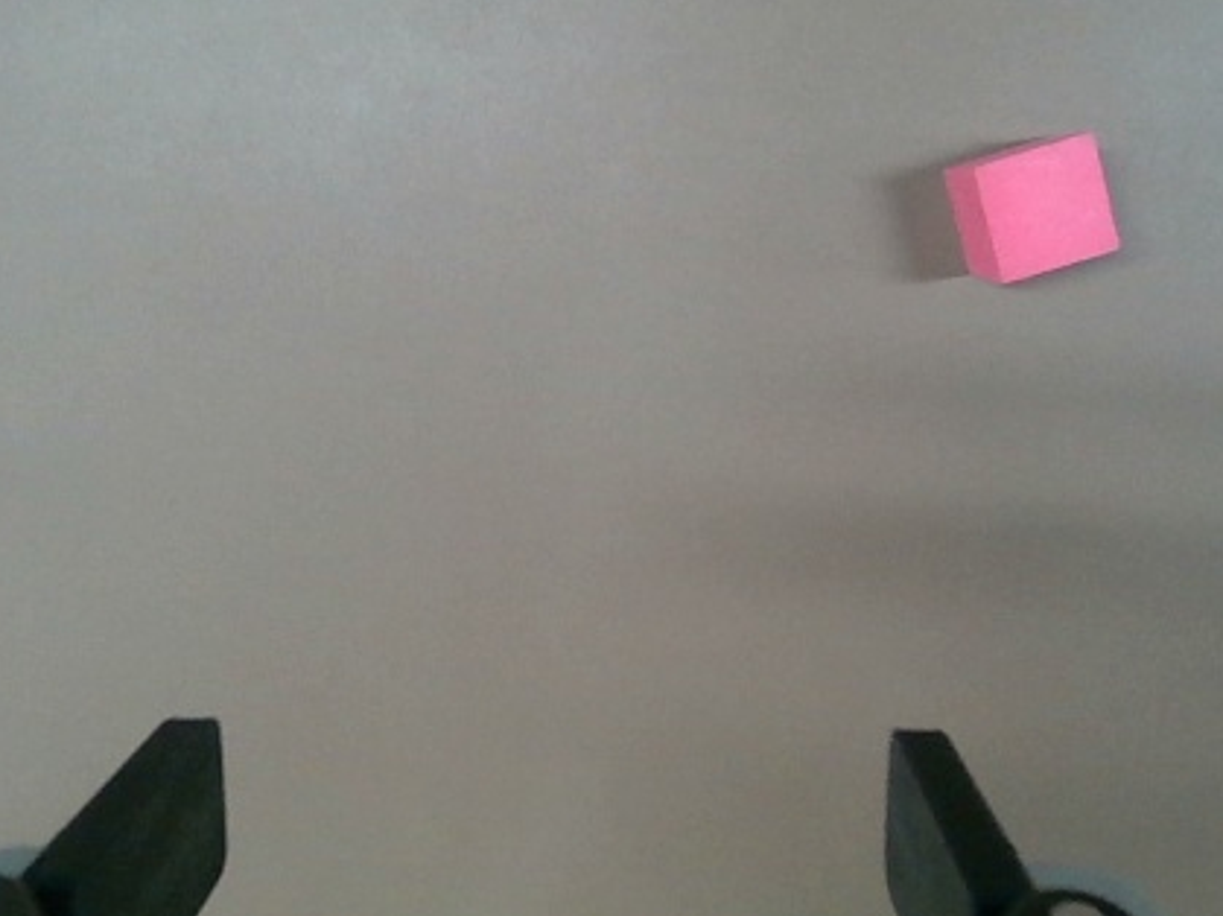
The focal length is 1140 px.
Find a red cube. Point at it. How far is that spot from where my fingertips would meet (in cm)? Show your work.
Where the fingertips would meet: pixel (556, 793), depth ≈ 16.4 cm
Red cube: pixel (1031, 205), depth ≈ 54.6 cm
Forward = object depth − fingertip depth = 54.6 − 16.4 = 38.2 cm
Right of the fingertips ≈ 20.5 cm
Down from the fingertips ≈ -14.0 cm
Straight-line distance = √(forward² + right² + down²) = √(38.2² + 20.5² + (-14.0)²) = 45.6 cm
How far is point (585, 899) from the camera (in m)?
0.677
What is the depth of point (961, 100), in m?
0.596
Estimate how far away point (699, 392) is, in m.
0.626
